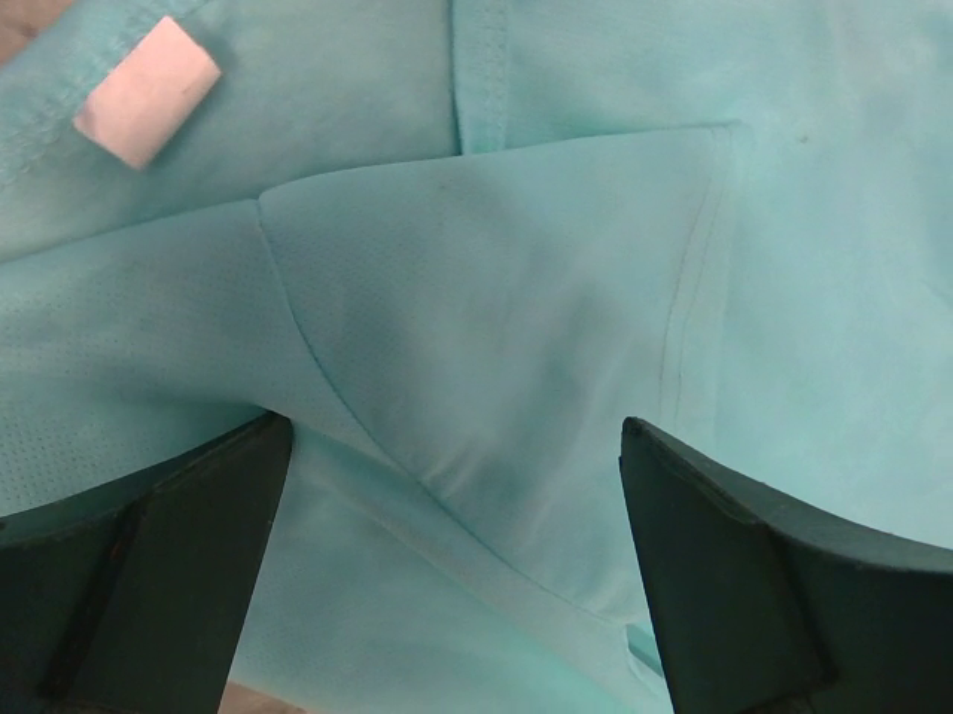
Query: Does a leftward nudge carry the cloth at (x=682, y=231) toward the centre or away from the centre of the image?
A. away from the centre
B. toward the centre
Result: B. toward the centre
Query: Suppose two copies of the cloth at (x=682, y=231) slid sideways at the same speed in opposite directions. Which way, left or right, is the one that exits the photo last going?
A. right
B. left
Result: B. left
